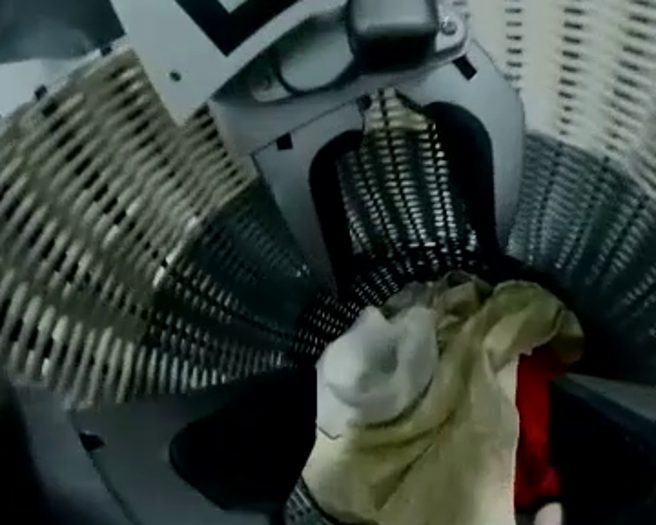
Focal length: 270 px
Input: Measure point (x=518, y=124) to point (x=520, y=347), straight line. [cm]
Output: 24.0
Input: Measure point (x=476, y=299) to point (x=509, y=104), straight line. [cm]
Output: 25.8
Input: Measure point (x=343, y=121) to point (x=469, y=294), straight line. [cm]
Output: 26.9
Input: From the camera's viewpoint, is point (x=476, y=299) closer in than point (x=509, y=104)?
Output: No
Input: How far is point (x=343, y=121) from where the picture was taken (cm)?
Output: 11.7
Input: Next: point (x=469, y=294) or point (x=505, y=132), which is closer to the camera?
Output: point (x=505, y=132)
